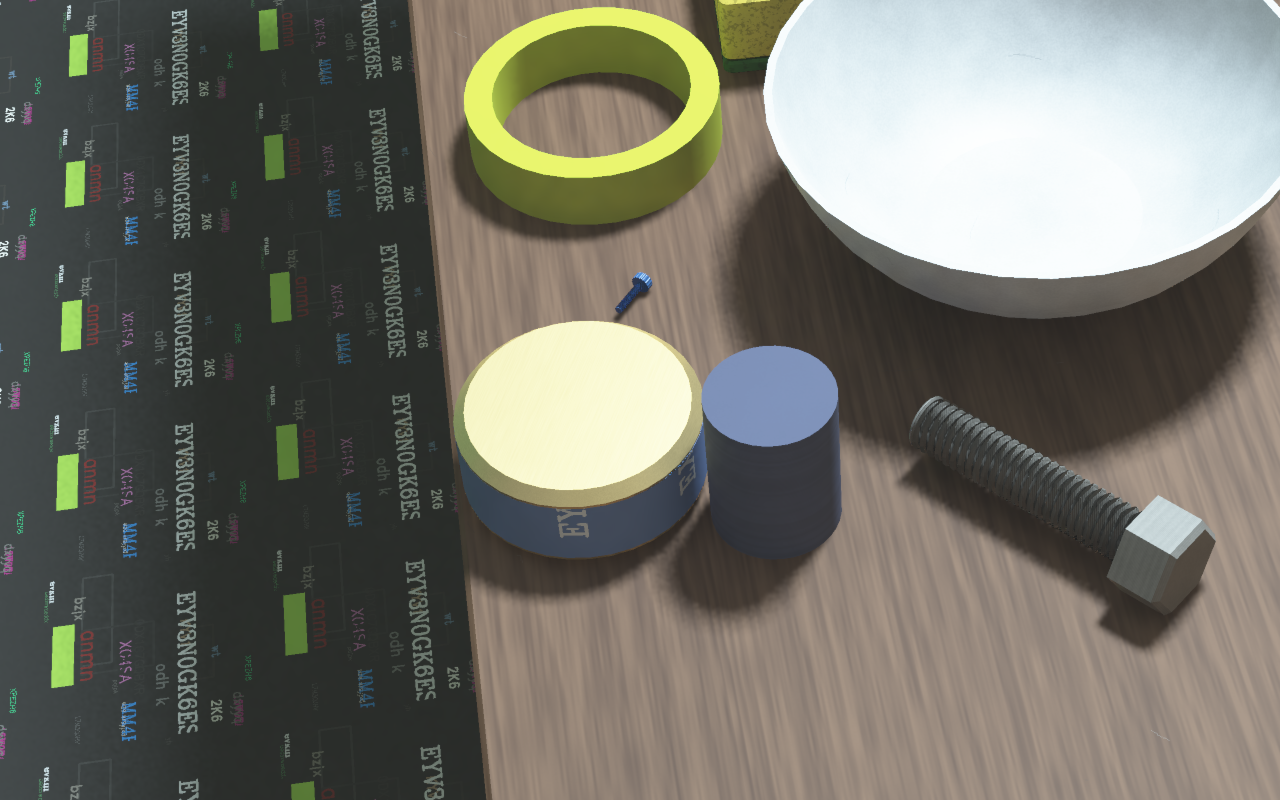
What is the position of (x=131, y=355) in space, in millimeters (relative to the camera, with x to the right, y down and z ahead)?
(-366, -32, 2045)

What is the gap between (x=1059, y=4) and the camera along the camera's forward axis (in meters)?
1.08

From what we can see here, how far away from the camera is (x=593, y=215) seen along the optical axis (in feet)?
3.48

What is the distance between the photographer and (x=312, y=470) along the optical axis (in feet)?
6.42

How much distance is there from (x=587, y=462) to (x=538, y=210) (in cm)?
15.9

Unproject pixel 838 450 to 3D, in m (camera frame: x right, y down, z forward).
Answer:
(0.065, 0.017, 0.935)

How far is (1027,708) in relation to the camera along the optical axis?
901 millimetres

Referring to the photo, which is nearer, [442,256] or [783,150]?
[783,150]

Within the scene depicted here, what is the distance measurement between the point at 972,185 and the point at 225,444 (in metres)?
1.01

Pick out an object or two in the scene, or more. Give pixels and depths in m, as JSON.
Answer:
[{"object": "cylinder", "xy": [773, 451], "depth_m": 0.910}, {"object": "bowl", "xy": [1031, 141], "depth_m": 1.073}]

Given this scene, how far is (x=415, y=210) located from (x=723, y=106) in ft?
3.42

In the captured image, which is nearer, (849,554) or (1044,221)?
(849,554)

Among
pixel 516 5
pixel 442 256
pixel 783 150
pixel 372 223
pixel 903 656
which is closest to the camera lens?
pixel 903 656

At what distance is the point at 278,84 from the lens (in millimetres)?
2236

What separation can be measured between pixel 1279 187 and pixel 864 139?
0.17 meters

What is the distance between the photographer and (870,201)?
1045mm

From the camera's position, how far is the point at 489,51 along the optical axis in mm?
1100

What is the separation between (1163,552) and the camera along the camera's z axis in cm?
90.1
